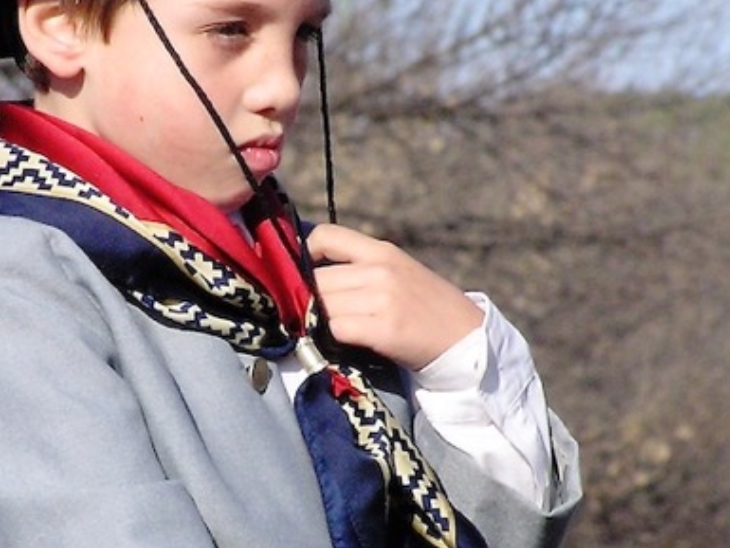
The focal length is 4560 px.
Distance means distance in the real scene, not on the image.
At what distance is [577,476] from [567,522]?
194 mm

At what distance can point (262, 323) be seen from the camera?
14.8ft

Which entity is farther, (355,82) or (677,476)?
(677,476)

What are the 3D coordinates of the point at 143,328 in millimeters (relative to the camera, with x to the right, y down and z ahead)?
(-211, 52, 4339)

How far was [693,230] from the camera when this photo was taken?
73.8 feet

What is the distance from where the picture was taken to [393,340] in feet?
14.8

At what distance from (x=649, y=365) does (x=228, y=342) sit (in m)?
21.8

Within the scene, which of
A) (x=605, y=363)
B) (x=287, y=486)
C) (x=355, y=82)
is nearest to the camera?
(x=287, y=486)

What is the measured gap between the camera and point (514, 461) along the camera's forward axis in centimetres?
470

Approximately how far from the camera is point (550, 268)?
22.1 m

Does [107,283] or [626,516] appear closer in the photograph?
[107,283]

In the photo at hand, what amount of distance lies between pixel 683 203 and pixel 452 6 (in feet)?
8.11

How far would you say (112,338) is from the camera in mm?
4268

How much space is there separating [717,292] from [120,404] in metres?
21.1

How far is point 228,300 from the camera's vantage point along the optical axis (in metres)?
4.41

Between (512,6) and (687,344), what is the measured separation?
259 inches

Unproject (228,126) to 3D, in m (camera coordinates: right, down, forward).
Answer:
(-0.13, -0.15, 4.51)

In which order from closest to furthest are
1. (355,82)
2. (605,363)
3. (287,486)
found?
(287,486), (355,82), (605,363)

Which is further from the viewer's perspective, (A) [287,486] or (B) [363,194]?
(B) [363,194]

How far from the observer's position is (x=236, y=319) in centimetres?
444

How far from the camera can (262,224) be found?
15.6 feet

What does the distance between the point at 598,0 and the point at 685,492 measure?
6.82 meters

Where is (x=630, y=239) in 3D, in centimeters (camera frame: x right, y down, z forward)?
(127, -16, 2197)
